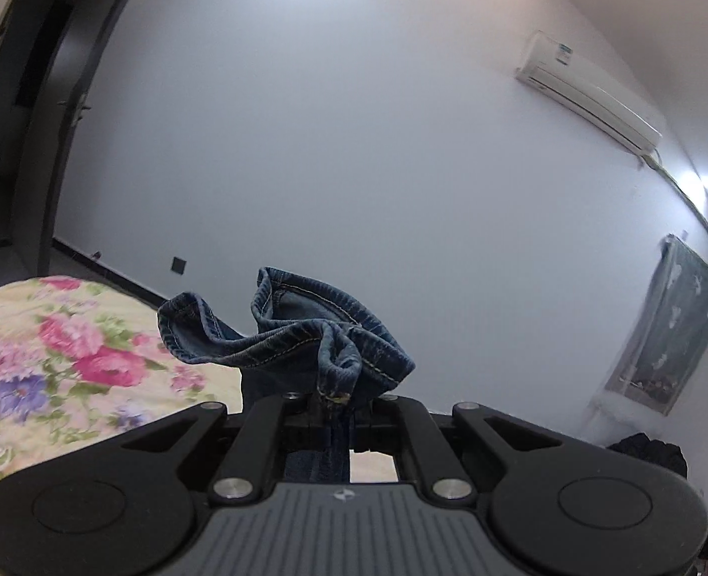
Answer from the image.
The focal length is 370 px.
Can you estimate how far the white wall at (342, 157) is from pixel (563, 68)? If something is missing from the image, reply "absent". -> Roughly 4.1 feet
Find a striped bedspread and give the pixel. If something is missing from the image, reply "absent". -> absent
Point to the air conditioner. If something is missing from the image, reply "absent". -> (591, 92)
